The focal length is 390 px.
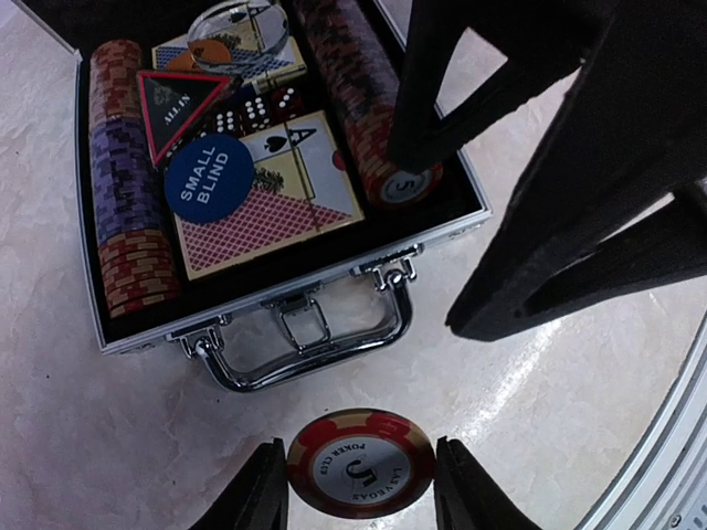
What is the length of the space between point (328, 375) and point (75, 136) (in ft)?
0.68

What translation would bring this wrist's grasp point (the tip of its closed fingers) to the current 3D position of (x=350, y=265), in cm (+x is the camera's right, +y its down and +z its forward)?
(-0.3, -5.1, 7.7)

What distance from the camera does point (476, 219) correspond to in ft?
0.57

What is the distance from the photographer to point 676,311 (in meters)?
0.20

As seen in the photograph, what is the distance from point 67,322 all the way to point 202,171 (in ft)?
0.44

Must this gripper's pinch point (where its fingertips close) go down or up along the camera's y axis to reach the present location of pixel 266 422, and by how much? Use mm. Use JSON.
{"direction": "down", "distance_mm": 31}

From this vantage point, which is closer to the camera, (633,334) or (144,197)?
(144,197)

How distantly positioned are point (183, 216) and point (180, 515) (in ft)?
0.55

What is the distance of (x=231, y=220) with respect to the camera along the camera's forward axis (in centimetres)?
18.2

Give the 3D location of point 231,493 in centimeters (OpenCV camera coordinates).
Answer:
(-2.5, 4.6, 6.7)

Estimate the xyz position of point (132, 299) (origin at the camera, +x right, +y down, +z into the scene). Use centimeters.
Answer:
(-10.0, 1.5, 15.6)

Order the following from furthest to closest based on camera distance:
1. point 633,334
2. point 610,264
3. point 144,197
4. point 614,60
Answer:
point 633,334
point 144,197
point 610,264
point 614,60

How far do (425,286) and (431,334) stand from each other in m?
0.03

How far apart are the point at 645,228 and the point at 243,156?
17.2 centimetres

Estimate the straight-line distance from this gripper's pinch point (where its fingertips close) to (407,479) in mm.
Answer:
15

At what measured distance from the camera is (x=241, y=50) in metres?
0.20

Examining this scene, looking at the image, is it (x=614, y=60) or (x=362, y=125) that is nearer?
(x=614, y=60)

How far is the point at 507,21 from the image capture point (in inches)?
3.49

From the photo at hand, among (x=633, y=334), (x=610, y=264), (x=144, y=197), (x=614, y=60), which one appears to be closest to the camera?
(x=614, y=60)

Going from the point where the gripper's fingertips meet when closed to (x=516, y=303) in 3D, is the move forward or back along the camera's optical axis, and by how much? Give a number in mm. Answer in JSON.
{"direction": "back", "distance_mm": 20}

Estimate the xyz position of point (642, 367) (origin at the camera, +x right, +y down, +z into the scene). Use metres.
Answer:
(0.180, 0.063, 0.192)

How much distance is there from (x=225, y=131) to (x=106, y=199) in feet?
0.24

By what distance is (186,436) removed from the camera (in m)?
0.19

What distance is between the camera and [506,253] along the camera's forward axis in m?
0.06

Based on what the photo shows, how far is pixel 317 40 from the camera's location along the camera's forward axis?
190 millimetres

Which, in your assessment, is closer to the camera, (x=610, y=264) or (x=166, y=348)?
(x=610, y=264)

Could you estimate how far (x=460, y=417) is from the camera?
190 millimetres
